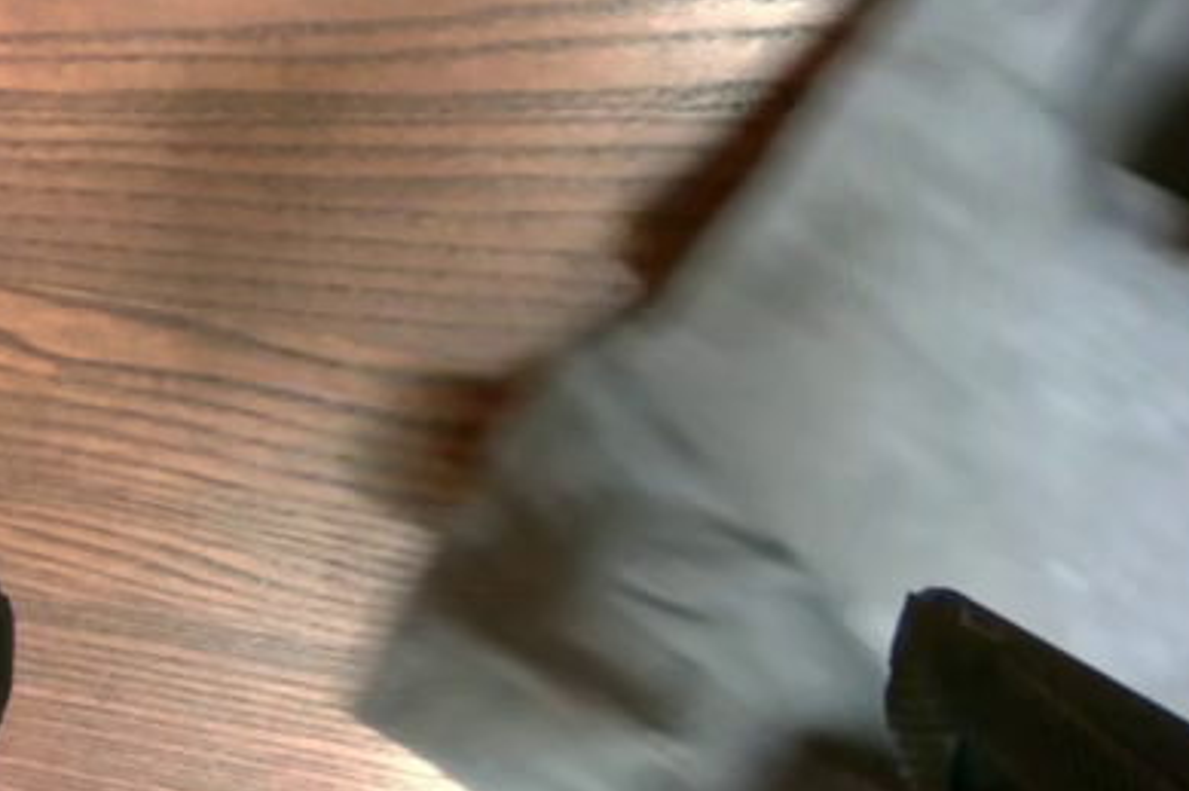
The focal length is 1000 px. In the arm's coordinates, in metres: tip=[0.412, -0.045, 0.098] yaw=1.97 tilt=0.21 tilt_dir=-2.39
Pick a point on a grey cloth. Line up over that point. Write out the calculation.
Grey cloth: pixel (979, 380)
Where the gripper would land: (493, 310)
Error right in the picture ~ 0.095 m
Error up in the picture ~ -0.012 m
Picture right, in the arm's axes = (cos(yaw), sin(yaw)) = (cos(1.97), sin(1.97)) = (-0.389, 0.921)
Picture up, in the arm's axes = (-sin(yaw), cos(yaw)) = (-0.921, -0.389)
Move = error right * picture right + error up * picture up = 0.095 * (-0.389, 0.921) + (-0.012) * (-0.921, -0.389) = (-0.026, 0.092) m
Goal = tip + move = (0.412, -0.045) + (-0.026, 0.092) = (0.386, 0.047) m
Distance to move = sqrt((-0.026)**2 + 0.092**2) = 0.096 m
Lined up before moving (within 0.02 m)? 0.096 >= 0.02, so no
